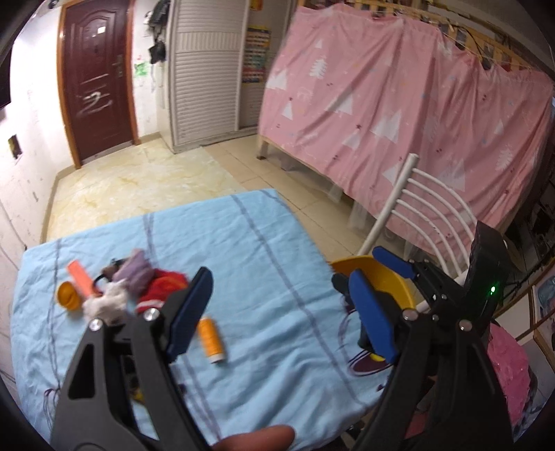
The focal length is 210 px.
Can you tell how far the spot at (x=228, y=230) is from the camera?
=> approx. 32.6cm
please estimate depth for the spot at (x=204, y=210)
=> approx. 34.9cm
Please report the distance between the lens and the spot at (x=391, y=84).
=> approx. 98.0cm
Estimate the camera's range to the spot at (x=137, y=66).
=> approx. 141.8cm
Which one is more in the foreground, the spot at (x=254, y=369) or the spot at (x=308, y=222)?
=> the spot at (x=254, y=369)
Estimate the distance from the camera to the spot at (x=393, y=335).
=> approx. 6.6cm
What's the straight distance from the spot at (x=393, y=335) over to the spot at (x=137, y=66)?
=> approx. 264.1cm
